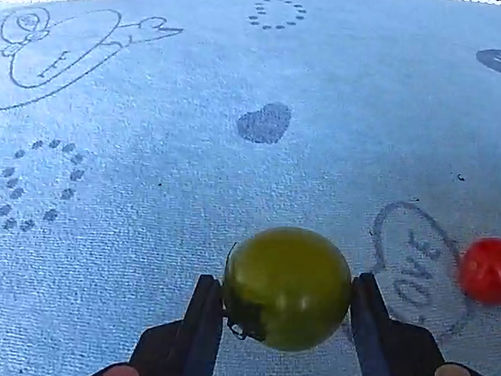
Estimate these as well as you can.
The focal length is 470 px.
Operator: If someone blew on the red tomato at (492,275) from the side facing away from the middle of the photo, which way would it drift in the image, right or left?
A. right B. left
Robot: B
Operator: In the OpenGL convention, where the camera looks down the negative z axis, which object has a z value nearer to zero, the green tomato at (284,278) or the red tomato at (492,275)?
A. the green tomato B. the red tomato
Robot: A
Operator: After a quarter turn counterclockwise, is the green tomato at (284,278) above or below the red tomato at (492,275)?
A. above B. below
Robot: B
